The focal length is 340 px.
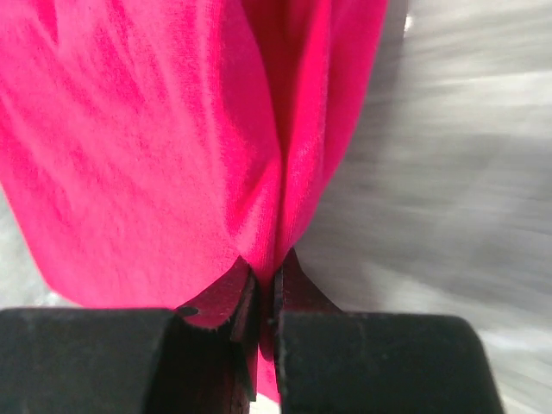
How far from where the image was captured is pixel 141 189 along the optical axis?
18.1cm

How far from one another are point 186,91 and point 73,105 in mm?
97

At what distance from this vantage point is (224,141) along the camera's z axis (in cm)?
11.8

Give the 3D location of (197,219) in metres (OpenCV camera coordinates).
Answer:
(-0.042, 0.007, 0.167)

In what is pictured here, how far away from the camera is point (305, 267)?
0.547 feet

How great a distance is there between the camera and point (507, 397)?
144 mm

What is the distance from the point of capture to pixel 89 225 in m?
0.217

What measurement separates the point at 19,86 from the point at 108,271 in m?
0.125

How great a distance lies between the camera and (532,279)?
4.68 inches

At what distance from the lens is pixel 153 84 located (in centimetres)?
14.8

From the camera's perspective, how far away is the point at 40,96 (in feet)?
0.641

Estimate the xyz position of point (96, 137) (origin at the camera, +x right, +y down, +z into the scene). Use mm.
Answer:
(-102, -37, 184)

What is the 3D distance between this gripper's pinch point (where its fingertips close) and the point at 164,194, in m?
0.065

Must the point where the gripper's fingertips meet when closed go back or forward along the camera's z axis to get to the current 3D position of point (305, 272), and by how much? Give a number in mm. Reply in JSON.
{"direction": "forward", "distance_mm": 19}

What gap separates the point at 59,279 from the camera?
254 millimetres

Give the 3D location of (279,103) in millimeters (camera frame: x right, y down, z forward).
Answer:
(-1, -36, 120)

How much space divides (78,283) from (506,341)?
0.864ft

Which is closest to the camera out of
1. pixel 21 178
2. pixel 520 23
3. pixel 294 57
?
pixel 520 23

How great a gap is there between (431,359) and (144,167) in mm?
170

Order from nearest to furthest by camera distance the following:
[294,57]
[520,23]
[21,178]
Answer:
1. [520,23]
2. [294,57]
3. [21,178]

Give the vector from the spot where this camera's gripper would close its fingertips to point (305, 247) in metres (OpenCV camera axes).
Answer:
(0.016, 0.001, 0.012)

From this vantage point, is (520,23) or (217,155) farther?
(217,155)

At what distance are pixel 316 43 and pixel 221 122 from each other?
40mm

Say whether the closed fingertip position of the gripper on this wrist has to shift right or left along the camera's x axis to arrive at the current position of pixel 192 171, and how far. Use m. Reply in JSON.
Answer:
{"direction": "left", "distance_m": 0.036}

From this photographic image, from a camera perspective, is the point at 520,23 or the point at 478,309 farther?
the point at 478,309

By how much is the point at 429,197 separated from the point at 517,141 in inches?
1.27

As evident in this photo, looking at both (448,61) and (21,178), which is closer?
(448,61)
